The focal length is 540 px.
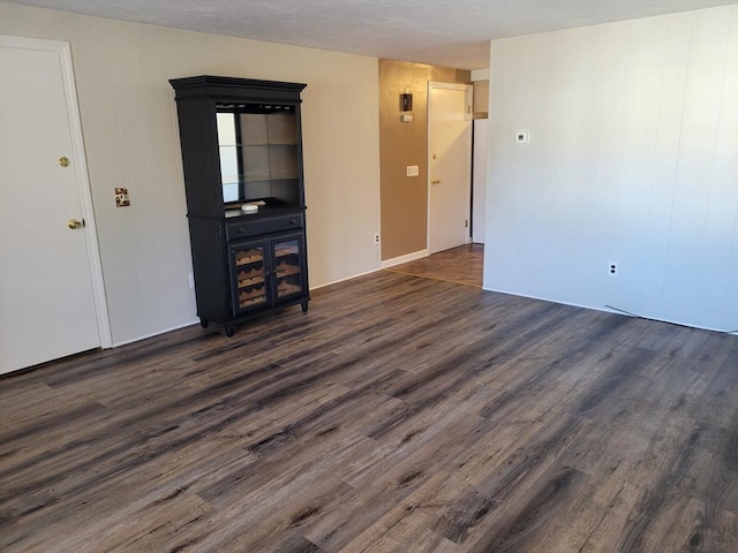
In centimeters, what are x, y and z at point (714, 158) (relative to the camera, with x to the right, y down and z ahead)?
(257, -88, 401)

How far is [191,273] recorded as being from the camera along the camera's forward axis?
4.55 metres

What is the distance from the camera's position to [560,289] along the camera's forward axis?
16.5 ft

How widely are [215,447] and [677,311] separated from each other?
3.73 metres

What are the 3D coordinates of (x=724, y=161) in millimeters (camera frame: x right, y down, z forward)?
(2616, -844, 3969)

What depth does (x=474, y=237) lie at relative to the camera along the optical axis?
7.83 metres

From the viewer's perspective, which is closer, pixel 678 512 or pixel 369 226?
pixel 678 512

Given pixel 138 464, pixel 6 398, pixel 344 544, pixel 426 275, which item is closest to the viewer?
pixel 344 544

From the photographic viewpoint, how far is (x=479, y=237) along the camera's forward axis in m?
7.79

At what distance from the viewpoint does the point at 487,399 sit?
10.6 ft

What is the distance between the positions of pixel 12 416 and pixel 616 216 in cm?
462

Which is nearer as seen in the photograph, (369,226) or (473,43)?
(473,43)

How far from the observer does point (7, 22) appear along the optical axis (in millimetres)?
3369

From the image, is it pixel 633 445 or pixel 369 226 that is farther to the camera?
pixel 369 226

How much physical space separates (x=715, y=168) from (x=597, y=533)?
10.2ft

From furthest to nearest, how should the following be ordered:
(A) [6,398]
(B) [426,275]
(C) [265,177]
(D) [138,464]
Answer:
(B) [426,275], (C) [265,177], (A) [6,398], (D) [138,464]

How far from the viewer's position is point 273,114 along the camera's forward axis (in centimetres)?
462

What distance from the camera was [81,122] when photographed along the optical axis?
3.77 metres

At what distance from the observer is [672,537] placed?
83.2 inches

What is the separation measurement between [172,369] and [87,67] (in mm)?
2184

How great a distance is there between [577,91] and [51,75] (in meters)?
4.01

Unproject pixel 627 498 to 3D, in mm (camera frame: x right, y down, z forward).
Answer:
(1122, 962, 2340)

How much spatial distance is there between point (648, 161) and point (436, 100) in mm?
3052
